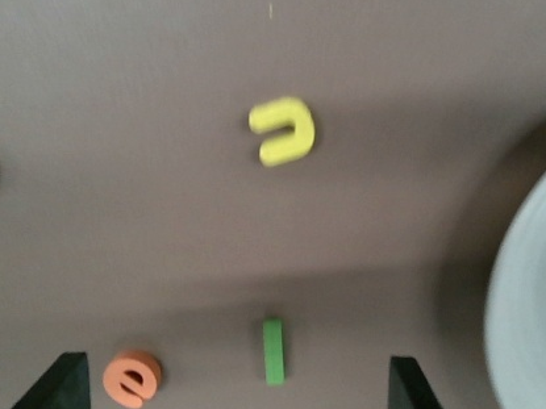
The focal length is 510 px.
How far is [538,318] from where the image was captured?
221mm

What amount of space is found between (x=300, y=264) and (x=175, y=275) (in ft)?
0.186

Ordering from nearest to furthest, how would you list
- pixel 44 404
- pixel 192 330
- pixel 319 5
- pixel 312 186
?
pixel 44 404, pixel 319 5, pixel 312 186, pixel 192 330

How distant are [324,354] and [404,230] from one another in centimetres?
7.0

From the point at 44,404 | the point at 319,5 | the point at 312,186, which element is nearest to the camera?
the point at 44,404

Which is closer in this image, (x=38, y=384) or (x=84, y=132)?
(x=38, y=384)

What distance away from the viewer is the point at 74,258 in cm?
23.3

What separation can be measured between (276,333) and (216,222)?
5.8 centimetres

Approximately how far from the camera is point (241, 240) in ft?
0.741

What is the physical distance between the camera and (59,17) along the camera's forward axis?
20.3 centimetres

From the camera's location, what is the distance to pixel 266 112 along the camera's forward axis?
203 millimetres

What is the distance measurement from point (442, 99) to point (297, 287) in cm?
10.2

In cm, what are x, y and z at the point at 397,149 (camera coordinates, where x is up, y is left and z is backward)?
(2.3, -5.2, -21.1)

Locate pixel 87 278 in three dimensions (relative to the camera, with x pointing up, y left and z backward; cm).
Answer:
(-3.4, 8.5, -23.5)

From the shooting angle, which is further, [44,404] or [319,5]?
[319,5]

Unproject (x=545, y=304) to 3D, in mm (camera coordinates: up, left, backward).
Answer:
(-43, -118, -220)

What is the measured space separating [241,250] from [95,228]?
6.6 cm

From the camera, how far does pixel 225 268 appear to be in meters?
0.230

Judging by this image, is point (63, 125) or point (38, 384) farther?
point (63, 125)

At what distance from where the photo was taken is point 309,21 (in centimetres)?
19.9

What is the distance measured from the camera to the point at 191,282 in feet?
0.764

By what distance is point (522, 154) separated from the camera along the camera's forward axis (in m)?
0.209

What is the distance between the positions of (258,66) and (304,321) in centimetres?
11.6
